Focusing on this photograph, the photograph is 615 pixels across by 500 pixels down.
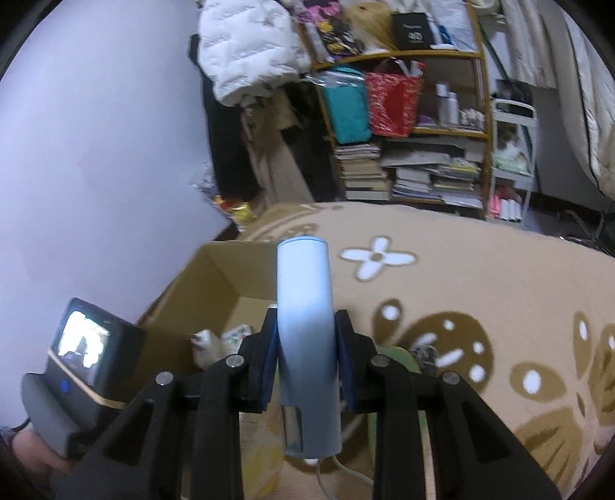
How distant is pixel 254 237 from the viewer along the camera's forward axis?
484mm

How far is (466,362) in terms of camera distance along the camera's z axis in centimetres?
18.3

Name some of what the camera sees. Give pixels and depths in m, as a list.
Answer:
- box (215, 277): 0.284 m
- blue tube (306, 346): 0.095 m

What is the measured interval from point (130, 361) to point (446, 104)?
1.081 m

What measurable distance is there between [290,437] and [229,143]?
38.87 inches

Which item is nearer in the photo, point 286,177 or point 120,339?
point 120,339

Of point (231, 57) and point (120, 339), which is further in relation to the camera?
point (231, 57)

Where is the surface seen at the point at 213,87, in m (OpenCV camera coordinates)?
(-0.374, -0.661, 0.708)

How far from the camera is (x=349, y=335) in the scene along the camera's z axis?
92 millimetres

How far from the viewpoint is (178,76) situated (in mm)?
764

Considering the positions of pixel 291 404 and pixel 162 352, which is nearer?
pixel 291 404

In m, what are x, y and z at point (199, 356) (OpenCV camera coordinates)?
(-0.118, 0.110, 0.221)

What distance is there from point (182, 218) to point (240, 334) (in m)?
0.950

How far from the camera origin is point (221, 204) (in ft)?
3.380

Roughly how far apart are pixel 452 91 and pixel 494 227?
0.805 metres

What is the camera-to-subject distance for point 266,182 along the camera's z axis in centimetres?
102.9

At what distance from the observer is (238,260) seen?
0.266 metres

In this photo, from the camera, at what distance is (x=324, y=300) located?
0.106 m
